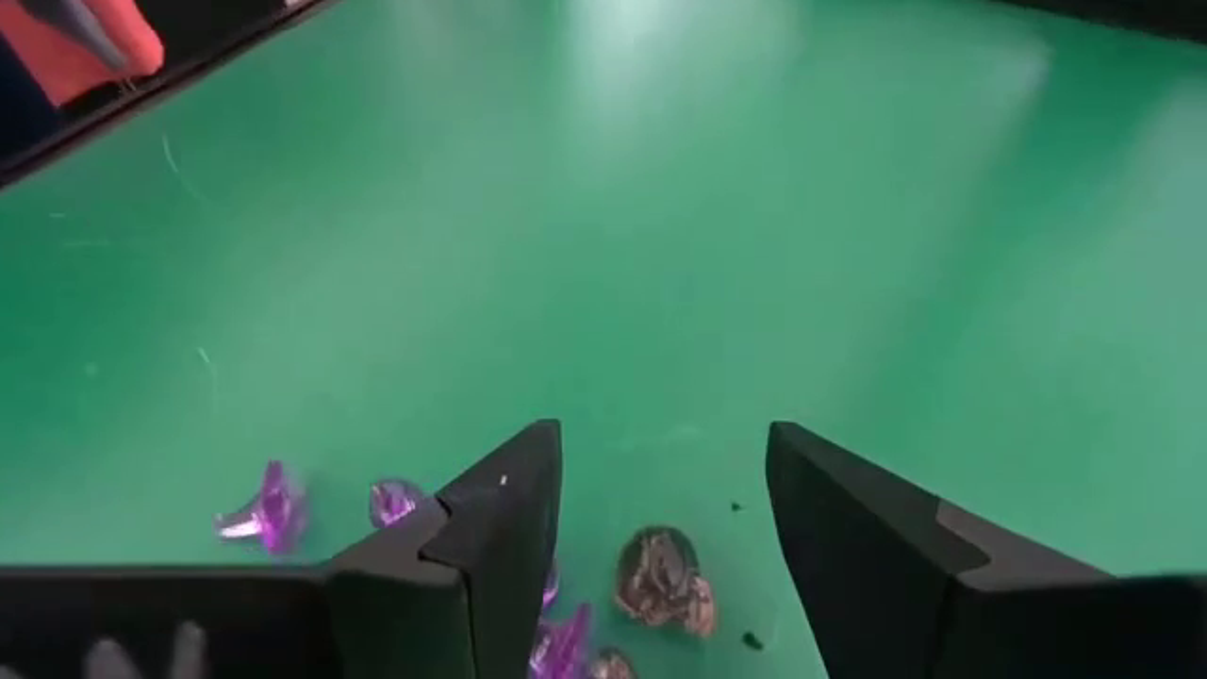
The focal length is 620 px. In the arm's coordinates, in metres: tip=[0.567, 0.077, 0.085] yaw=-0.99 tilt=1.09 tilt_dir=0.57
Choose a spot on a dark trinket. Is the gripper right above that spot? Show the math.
Dark trinket: at (661, 581)
Where the gripper would land: (650, 553)
Gap right in the picture: about 0.001 m
Gap up in the picture: about -0.007 m
Picture right, in the arm's axes = (cos(yaw), sin(yaw)) = (cos(-0.99), sin(-0.99)) = (0.549, -0.836)
Picture up, in the arm's axes = (-sin(yaw), cos(yaw)) = (0.836, 0.549)
Move = gap right * picture right + gap up * picture up = 0.001 * (0.549, -0.836) + (-0.007) * (0.836, 0.549) = (-0.005, -0.005) m
New position = tip + move = (0.567, 0.077) + (-0.005, -0.005) = (0.562, 0.072) m
Length of the move = sqrt((-0.005)^2 + (-0.005)^2) = 0.007 m
Lined up (within 0.02 m)? 0.007 < 0.02, so yes
